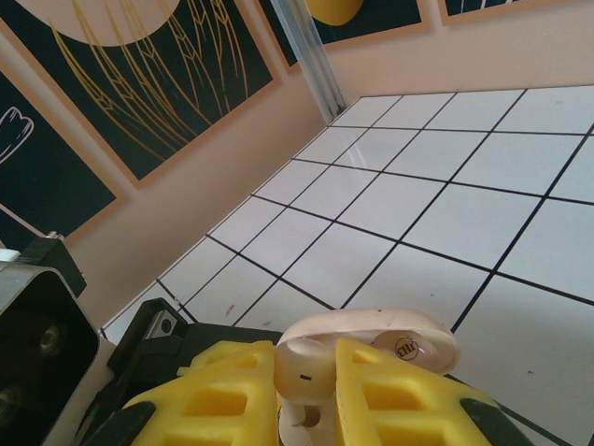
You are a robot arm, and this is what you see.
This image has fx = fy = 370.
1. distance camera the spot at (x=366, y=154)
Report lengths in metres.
Estimated at 0.552 m.
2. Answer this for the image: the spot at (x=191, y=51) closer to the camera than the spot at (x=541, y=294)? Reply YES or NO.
NO
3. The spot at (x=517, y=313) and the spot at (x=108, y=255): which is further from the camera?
The spot at (x=108, y=255) is more distant.
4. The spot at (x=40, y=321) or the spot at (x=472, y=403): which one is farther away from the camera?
The spot at (x=40, y=321).
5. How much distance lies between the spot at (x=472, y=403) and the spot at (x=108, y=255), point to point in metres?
Just about 0.615 m.
